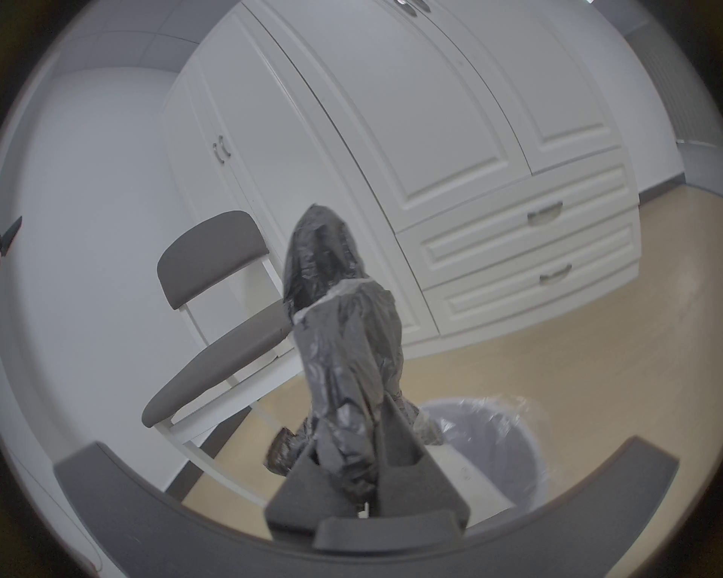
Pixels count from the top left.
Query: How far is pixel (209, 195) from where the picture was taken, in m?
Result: About 0.649 m.
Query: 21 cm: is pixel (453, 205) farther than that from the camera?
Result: Yes.
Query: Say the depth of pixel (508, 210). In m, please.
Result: About 0.397 m.
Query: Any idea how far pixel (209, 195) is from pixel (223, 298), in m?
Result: About 0.577 m.
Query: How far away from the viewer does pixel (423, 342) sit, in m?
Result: About 0.654 m.
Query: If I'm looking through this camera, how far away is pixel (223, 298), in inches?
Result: About 38.4 in.
